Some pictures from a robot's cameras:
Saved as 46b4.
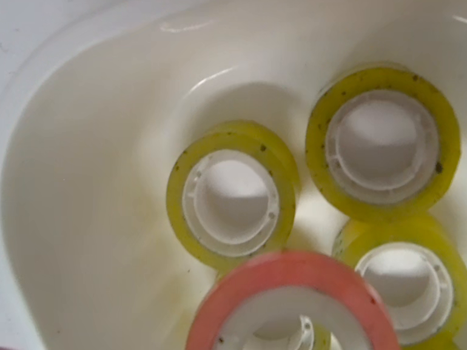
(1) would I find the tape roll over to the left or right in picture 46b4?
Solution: right
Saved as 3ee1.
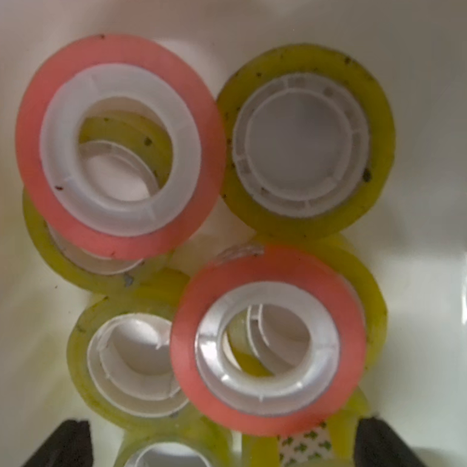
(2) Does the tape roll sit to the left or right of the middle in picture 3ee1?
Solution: right
